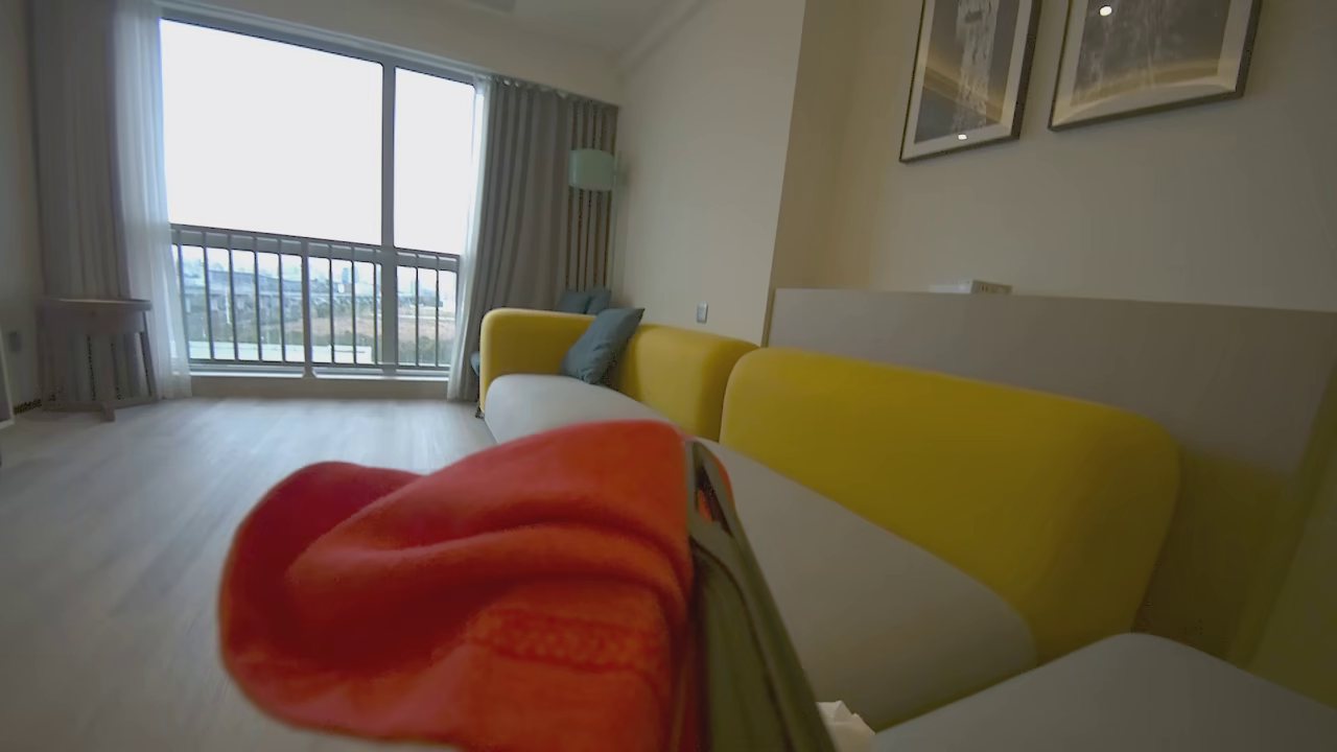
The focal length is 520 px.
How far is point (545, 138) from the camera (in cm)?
334.0
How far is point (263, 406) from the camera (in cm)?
277.2
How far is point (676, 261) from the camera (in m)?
2.678
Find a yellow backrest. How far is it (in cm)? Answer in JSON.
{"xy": [1018, 478], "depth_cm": 89.4}
